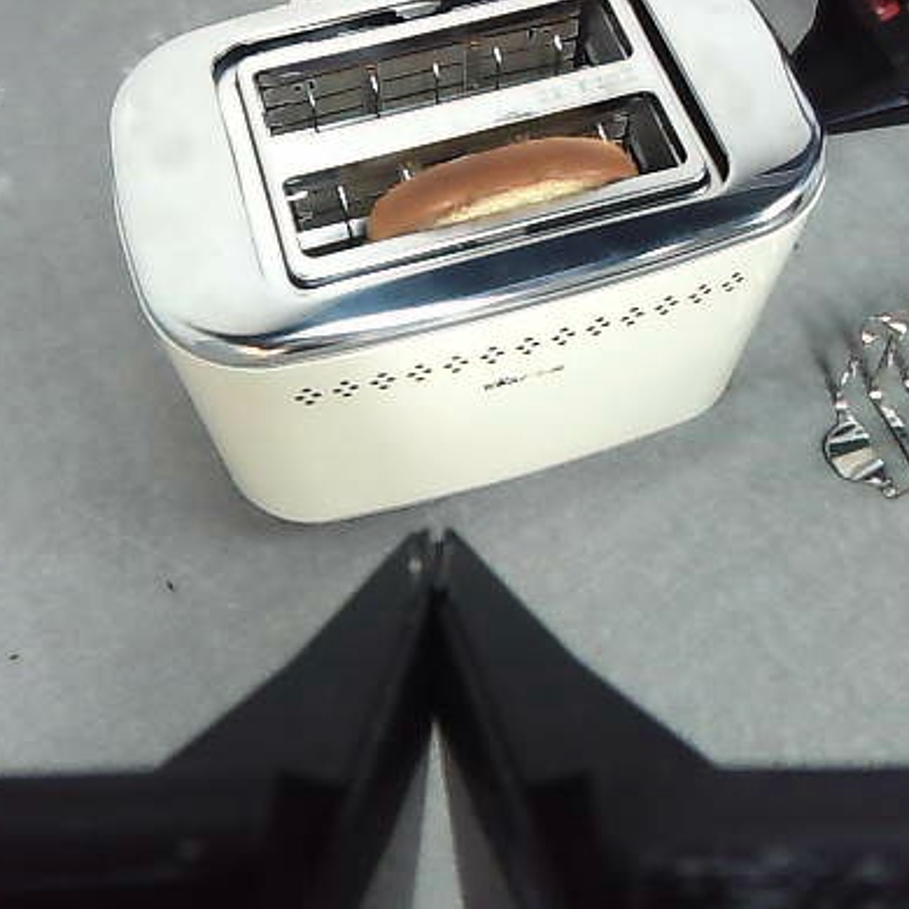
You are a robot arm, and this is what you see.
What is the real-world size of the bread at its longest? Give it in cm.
9.1cm.
